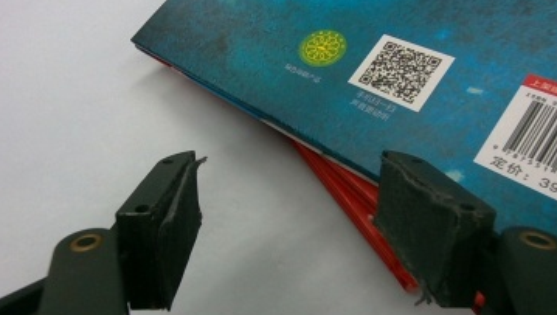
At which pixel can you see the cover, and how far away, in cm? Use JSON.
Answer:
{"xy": [432, 50], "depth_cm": 13.5}

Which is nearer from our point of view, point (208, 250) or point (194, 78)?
point (208, 250)

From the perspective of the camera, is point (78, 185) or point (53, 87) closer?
point (78, 185)

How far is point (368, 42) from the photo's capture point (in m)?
0.144

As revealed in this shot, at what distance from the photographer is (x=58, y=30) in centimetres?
22.1

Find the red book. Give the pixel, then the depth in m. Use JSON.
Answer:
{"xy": [346, 190], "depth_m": 0.131}

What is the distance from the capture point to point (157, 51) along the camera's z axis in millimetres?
173

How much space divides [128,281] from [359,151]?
0.086 m

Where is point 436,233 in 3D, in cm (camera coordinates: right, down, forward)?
(3.3, 1.6, 7.3)

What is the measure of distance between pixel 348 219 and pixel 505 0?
0.108 metres

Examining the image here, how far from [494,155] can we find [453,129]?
15 millimetres

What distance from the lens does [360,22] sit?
0.149m

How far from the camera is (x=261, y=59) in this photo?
0.154 metres

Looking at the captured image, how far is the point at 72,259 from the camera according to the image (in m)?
0.059

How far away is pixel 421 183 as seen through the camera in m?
0.079

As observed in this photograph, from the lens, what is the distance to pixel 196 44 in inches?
6.63

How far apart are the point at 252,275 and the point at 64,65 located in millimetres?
176

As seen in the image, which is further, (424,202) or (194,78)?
(194,78)

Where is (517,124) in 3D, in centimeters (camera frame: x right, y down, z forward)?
(8.1, -1.1, 11.6)
